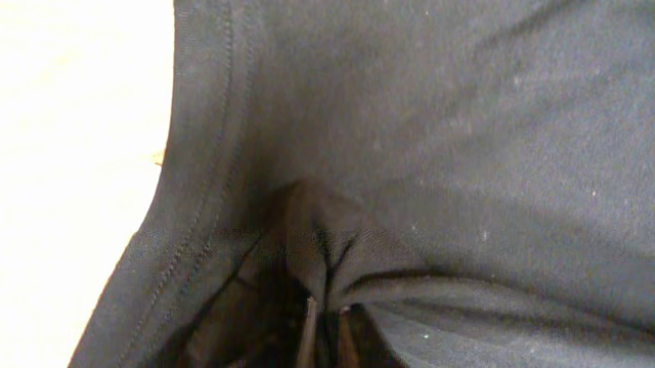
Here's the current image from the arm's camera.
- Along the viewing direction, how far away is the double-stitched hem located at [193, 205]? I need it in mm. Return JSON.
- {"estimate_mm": 125}
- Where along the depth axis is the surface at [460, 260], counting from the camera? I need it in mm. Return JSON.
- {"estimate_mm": 132}
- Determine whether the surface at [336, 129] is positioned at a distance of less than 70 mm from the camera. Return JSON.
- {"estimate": false}
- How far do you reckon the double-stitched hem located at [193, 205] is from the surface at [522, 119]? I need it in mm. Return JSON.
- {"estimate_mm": 131}
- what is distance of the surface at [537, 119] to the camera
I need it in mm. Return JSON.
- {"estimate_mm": 130}
